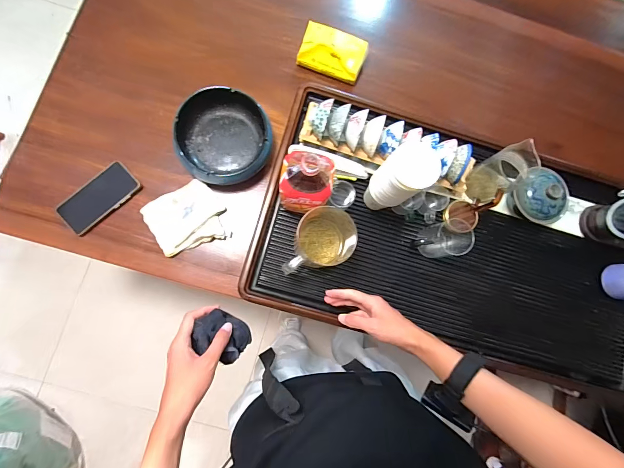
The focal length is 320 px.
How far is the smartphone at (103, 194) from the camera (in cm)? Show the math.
Opposite edges: (66, 223), (130, 172)
Actual size parallel to the image plane ≈ 17.3 cm
Size in pixels = √((130 - 66)² + (223 - 172)²) = 82 px
Depth = focal length · actual size / size in pixels = 320 · 17.3 / 82 = 67.5 cm
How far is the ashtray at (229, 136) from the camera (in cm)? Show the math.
Opposite edges: (222, 86), (222, 187)
Actual size parallel to the image plane ≈ 21.6 cm
Size in pixels = 187 - 86 = 101 px
Depth = focal length · actual size / size in pixels = 320 · 21.6 / 101 = 68.4 cm
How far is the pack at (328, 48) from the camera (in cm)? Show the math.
Opposite edges: (301, 41), (363, 64)
Actual size parallel to the image plane ≈ 15.4 cm
Size in pixels = √((363 - 301)² + (64 - 41)²) = 66 px
Depth = focal length · actual size / size in pixels = 320 · 15.4 / 66 = 74.7 cm
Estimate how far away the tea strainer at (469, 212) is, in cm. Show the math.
Opposite edges: (443, 213), (501, 200)
Actual size parallel to the image plane ≈ 12.4 cm
Size in pixels = √((501 - 443)² + (213 - 200)²) = 59 px
Depth = focal length · actual size / size in pixels = 320 · 12.4 / 59 = 67.3 cm
